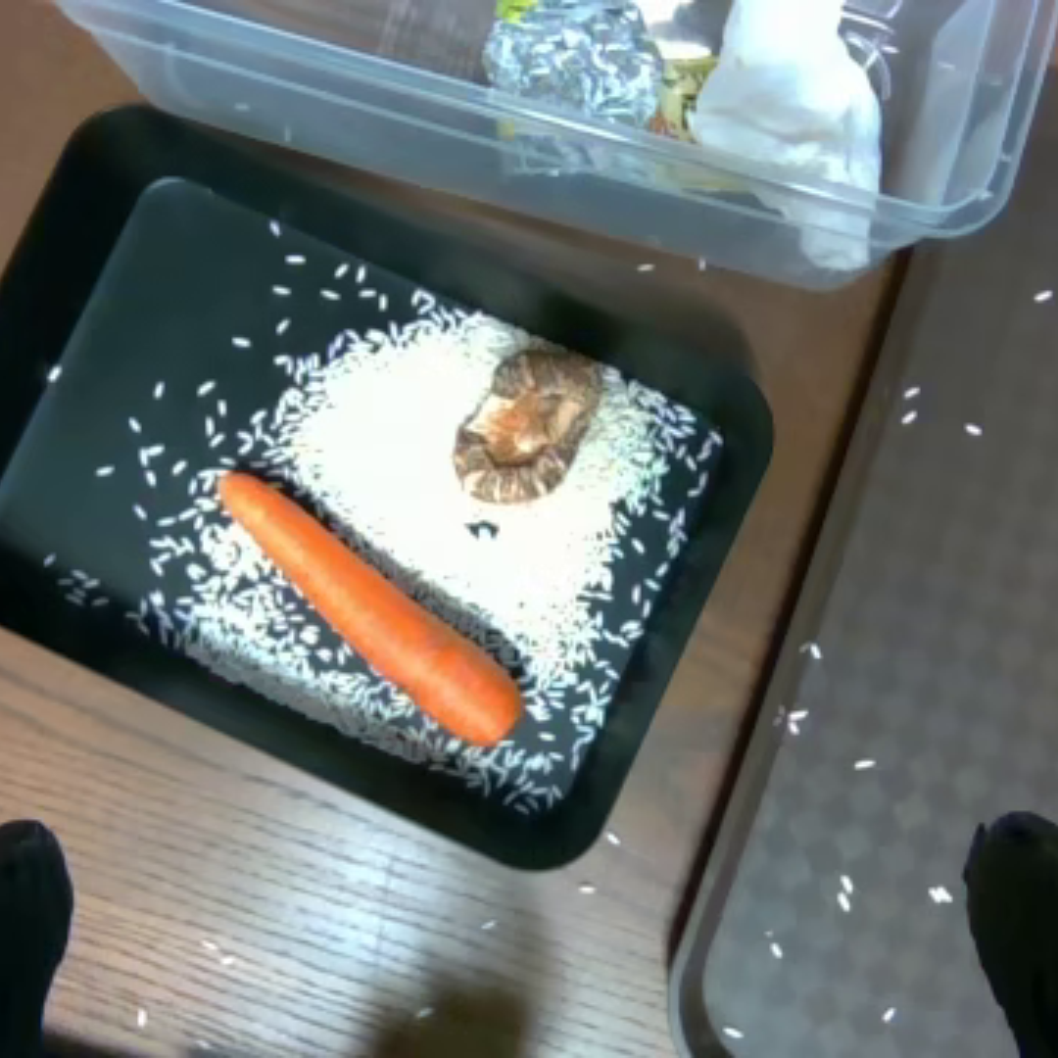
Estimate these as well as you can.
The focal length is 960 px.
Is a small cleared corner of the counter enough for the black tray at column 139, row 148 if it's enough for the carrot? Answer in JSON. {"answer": "no"}
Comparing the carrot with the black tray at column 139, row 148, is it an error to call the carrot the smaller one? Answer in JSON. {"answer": "no"}
